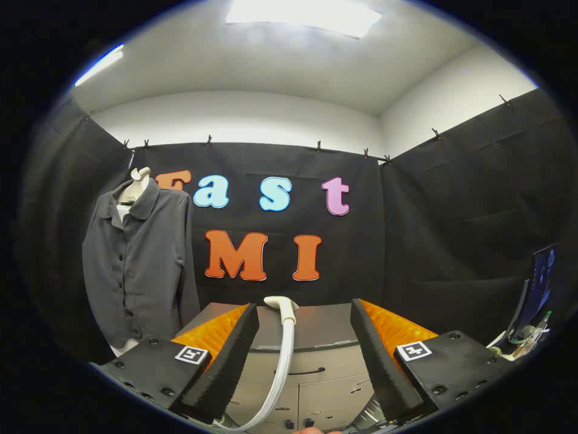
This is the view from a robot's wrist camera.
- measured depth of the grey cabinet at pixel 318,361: 31 cm.
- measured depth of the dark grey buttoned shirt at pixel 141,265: 46 cm.
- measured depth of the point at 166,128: 180 cm.
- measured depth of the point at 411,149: 122 cm.
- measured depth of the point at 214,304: 62 cm.
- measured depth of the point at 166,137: 178 cm.
